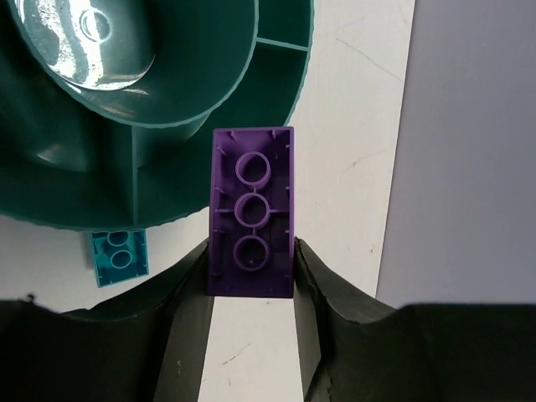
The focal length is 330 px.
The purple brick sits 3.4cm from the gripper's fingertips.
